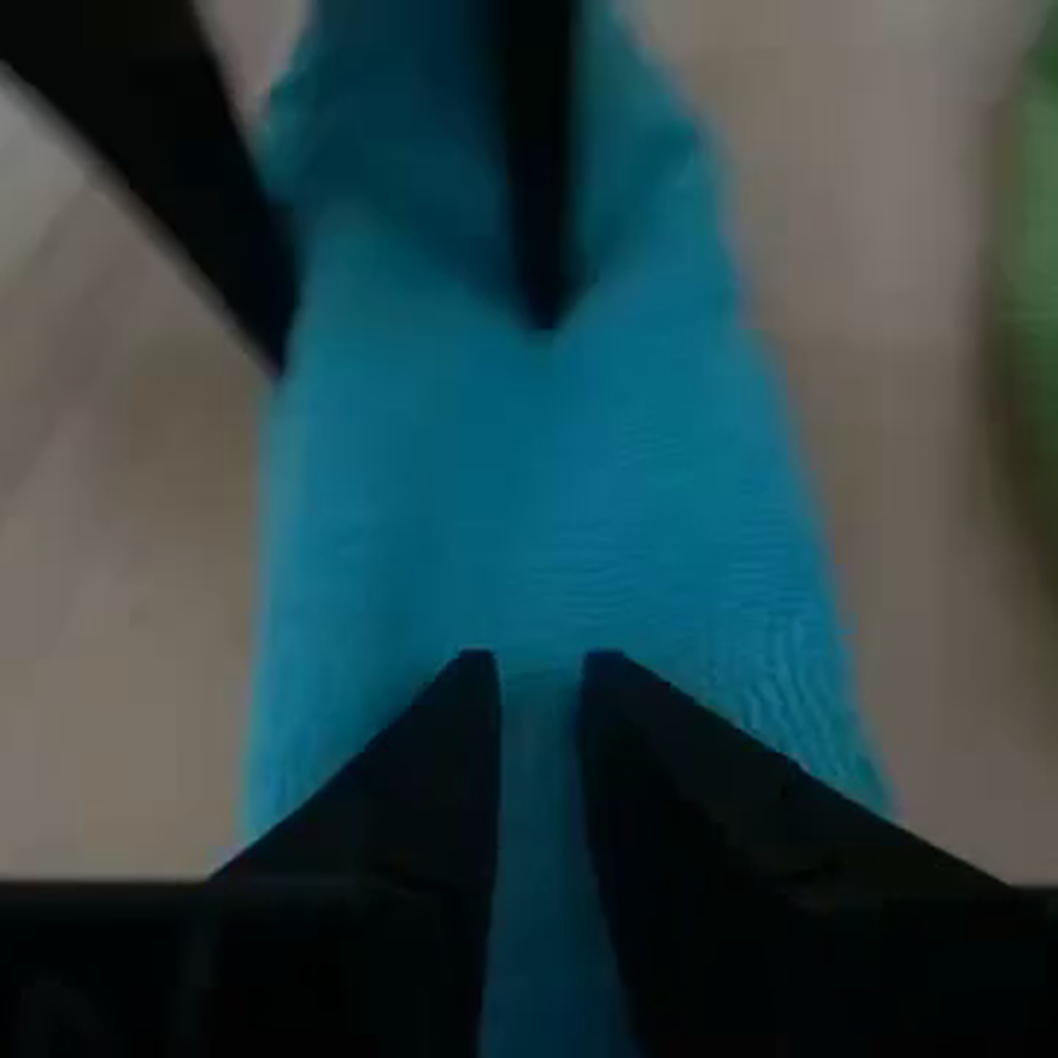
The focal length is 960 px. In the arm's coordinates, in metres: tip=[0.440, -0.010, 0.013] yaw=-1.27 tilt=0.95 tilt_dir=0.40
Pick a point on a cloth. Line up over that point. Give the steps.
Cloth: at (533, 474)
Going straight down, the gripper lands at: (556, 715)
Gap right in the image ≈ -0.002 m
Gap up in the image ≈ 0.035 m
Image right, in the arm's axes = (cos(yaw), sin(yaw)) = (cos(-1.27), sin(-1.27)) = (0.296, -0.955)
Image up, in the arm's axes = (-sin(yaw), cos(yaw)) = (0.955, 0.296)
Move = gap right × image right + gap up × image up = -0.002 × (0.296, -0.955) + 0.035 × (0.955, 0.296) = (0.033, 0.012) m
New position = tip + move = (0.440, -0.010) + (0.033, 0.012) = (0.473, 0.002) m
Distance to move = √(0.033² + 0.012²) = 0.035 m
Lined up to begin with (within 0.02 m)? 0.035 ≥ 0.02, so no
